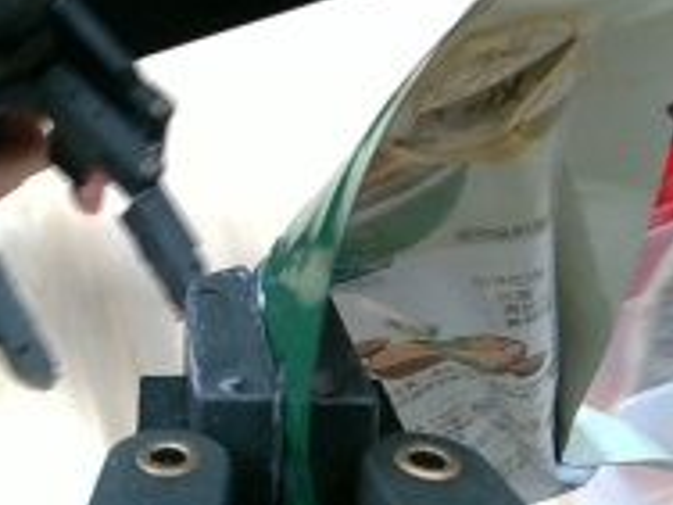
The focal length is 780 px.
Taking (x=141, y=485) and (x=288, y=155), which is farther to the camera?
(x=288, y=155)

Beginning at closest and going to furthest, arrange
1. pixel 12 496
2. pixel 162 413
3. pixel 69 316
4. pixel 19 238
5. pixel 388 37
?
pixel 162 413 → pixel 12 496 → pixel 69 316 → pixel 19 238 → pixel 388 37

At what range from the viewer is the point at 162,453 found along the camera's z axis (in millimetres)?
71

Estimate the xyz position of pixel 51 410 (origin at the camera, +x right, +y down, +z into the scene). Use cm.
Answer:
(-11.6, 6.5, 30.2)

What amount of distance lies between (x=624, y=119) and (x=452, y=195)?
2.4cm

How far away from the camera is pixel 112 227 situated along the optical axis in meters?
0.39

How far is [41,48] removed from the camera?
240 mm

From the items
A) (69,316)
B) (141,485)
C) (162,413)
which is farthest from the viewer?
(69,316)

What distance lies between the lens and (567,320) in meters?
0.16

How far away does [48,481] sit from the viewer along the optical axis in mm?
276

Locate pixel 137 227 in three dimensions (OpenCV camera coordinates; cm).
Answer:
(-6.3, -0.8, 24.2)

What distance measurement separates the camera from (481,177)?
0.12 metres

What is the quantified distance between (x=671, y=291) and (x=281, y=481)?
155mm

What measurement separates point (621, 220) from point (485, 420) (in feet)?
0.18

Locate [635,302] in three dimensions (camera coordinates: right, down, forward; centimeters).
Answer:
(7.2, 1.3, 21.1)

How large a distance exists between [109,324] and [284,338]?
27.2 cm

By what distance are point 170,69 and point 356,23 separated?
0.416 ft

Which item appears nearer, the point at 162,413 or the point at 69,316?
the point at 162,413

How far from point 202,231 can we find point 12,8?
0.565ft

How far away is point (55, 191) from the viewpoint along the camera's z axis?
0.42 meters

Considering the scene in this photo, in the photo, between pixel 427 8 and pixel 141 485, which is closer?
pixel 141 485

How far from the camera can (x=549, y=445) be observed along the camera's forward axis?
183 millimetres

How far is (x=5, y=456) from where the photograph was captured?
0.28 meters
